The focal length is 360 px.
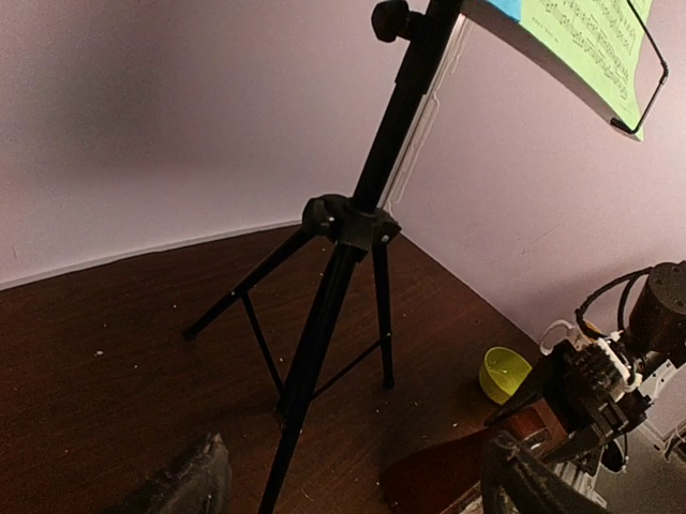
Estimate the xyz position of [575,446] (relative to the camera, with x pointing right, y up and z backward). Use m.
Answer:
(0.175, -0.140, -0.223)

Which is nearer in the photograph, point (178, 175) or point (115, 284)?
point (115, 284)

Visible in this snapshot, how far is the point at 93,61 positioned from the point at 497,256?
888 mm

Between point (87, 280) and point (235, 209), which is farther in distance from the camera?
point (235, 209)

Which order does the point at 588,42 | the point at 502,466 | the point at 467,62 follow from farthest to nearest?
the point at 467,62, the point at 588,42, the point at 502,466

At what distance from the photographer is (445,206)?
90.6 centimetres

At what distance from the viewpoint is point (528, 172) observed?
73.7 cm

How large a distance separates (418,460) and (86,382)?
0.402m

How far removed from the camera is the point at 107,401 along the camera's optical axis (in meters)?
0.337

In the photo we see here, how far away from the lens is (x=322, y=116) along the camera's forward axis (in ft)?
2.270

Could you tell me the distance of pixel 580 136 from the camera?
635 millimetres

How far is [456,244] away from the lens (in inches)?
35.70

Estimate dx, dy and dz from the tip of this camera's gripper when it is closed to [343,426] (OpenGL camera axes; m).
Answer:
(-0.013, -0.151, -0.340)

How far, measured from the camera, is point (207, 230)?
0.650 m

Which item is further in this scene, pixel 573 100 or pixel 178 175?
pixel 573 100

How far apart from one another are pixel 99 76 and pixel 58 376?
1.276 ft

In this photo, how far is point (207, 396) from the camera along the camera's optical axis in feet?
1.312

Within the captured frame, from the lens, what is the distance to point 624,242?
2.024ft

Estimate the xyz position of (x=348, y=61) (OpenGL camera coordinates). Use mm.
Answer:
(-7, 417, -648)

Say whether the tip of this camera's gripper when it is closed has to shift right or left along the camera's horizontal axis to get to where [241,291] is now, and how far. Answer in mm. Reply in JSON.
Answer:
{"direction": "left", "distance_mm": 113}

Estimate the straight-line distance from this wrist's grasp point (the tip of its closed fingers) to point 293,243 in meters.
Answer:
0.218

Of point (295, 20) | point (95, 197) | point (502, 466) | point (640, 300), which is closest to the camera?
point (502, 466)

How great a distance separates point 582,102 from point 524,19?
0.655 meters

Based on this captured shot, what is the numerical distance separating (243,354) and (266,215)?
36.2cm

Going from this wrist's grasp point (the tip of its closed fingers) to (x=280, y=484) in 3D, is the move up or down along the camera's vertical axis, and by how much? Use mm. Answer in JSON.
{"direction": "down", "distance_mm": 129}

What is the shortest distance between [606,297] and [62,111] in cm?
103.4

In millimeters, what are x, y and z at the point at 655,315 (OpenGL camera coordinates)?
(239, -37, -214)
